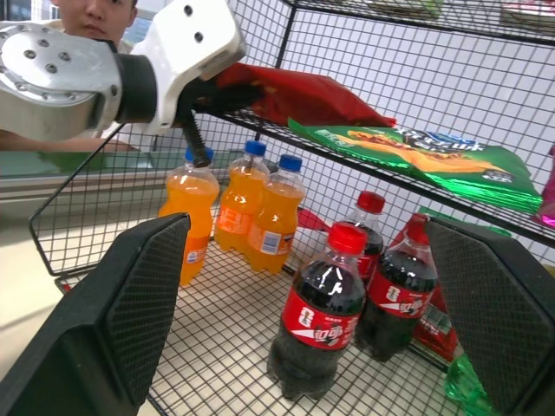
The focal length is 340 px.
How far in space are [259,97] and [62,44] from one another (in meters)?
0.139

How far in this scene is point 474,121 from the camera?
0.634 metres

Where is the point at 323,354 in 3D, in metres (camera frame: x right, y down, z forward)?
(0.038, 0.118, 0.276)

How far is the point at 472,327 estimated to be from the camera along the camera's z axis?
7.8 cm

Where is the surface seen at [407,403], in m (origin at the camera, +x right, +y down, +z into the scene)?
(0.126, 0.188, 0.326)

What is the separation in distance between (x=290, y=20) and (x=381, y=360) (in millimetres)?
460

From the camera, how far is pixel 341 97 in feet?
0.927

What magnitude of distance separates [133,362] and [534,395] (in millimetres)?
74

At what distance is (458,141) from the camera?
315mm

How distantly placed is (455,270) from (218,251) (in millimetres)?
428

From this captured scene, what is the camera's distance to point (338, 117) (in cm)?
28.5

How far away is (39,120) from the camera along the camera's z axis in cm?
18.2

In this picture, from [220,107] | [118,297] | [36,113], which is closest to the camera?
[118,297]

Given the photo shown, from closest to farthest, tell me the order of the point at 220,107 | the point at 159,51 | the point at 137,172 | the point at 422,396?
the point at 159,51 < the point at 220,107 < the point at 422,396 < the point at 137,172

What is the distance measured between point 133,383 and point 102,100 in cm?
18.2

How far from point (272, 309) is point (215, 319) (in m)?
0.073

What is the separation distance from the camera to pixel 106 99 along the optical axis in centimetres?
19.9

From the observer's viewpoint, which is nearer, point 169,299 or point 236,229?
point 169,299

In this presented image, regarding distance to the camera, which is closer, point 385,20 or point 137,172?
point 385,20

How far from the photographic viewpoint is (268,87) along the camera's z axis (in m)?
0.269

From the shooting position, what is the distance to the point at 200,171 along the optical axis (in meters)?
0.362

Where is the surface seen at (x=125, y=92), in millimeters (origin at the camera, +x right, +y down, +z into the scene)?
(-94, -73, 213)

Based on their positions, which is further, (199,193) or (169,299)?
(199,193)
